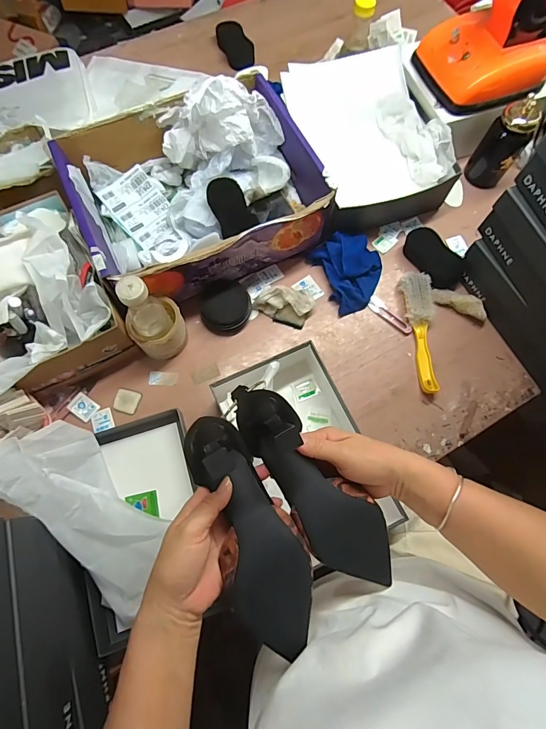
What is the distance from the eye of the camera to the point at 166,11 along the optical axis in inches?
73.23

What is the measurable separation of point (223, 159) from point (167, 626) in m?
0.68

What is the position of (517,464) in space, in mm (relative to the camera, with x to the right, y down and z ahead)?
(685, 280, 1056)

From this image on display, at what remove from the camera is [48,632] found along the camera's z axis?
431mm

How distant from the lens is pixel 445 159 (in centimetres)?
71.0

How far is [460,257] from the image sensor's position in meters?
0.71

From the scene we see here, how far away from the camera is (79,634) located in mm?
490

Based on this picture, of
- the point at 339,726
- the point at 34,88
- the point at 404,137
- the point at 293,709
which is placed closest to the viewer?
the point at 339,726

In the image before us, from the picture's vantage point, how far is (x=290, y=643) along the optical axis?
1.164 feet

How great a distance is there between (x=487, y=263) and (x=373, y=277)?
195 millimetres

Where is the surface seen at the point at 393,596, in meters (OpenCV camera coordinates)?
(0.126, 0.242, 0.394)

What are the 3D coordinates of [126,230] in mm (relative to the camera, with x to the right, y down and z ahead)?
(-277, -252, 712)

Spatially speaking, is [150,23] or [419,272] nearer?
[419,272]

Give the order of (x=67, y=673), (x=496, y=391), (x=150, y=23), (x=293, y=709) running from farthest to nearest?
(x=150, y=23)
(x=496, y=391)
(x=67, y=673)
(x=293, y=709)

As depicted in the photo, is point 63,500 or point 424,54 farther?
point 424,54

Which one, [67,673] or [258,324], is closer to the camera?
[67,673]

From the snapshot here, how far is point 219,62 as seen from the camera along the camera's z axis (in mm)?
907

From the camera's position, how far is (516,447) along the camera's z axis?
1.04m

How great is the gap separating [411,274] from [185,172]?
49.3 cm

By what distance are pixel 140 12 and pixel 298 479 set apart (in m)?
2.44

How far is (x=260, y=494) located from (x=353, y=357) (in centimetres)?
38.8

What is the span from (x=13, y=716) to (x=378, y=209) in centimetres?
87.8

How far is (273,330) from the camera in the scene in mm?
699
